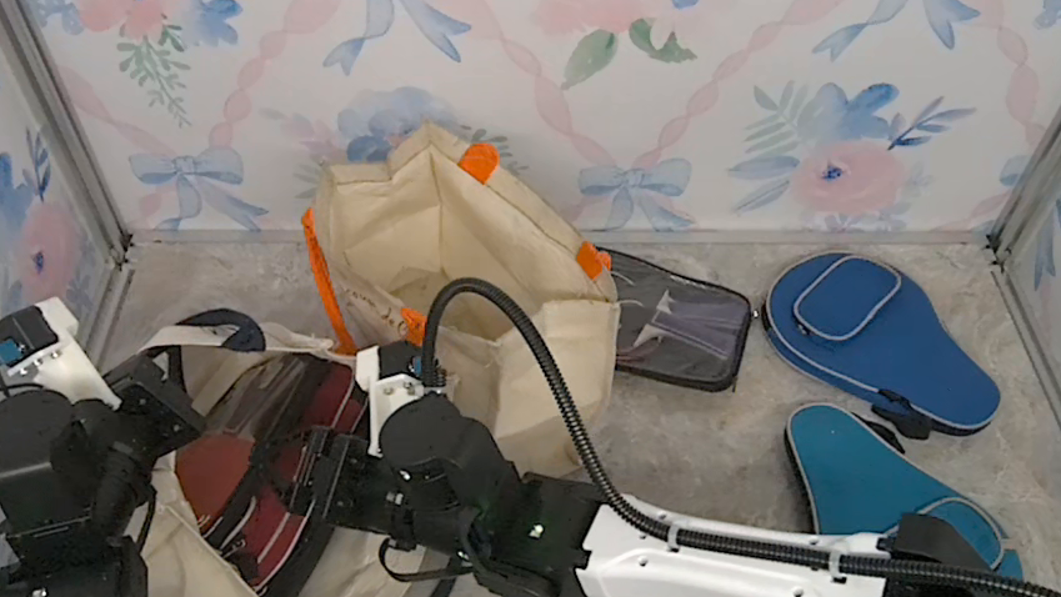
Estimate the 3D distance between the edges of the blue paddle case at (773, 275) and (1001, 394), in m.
0.288
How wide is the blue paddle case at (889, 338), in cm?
16.6
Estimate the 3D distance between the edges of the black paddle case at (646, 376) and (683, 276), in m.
0.158
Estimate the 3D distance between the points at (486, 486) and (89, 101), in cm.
78.5
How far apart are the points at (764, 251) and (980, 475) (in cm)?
37.9
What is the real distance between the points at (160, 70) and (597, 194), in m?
0.550
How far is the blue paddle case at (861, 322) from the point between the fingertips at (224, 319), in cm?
72.0
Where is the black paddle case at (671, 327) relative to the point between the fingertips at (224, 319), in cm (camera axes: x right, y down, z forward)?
42.3, 0.5, 35.3
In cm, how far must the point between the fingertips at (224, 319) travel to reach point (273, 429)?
15.5
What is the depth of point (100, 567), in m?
0.567
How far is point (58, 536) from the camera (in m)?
0.572
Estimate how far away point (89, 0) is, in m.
1.003
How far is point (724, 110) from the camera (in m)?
1.120
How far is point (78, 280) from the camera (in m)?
1.197
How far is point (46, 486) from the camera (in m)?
0.539
